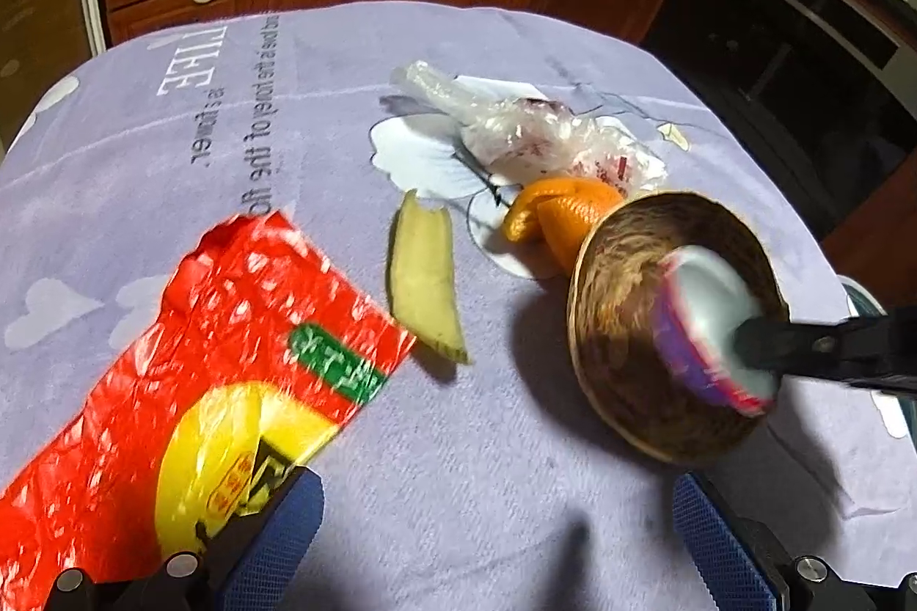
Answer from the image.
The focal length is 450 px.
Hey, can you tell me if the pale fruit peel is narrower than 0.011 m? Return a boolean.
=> False
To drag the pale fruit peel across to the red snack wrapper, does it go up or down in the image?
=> Down.
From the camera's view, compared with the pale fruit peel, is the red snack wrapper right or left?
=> Left.
